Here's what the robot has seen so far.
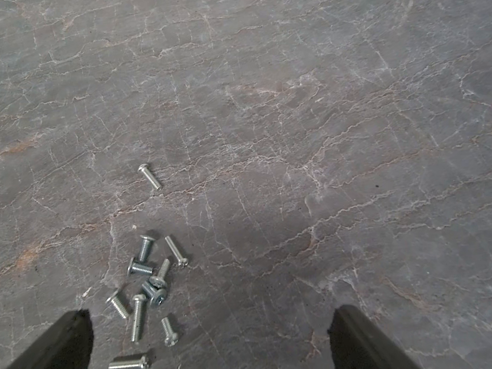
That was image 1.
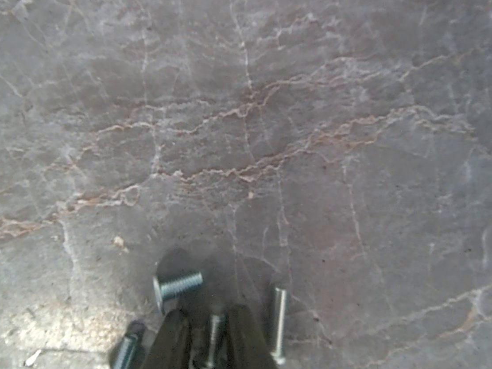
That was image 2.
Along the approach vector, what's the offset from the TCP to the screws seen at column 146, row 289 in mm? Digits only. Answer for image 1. 69
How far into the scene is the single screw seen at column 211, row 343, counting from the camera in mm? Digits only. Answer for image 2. 80
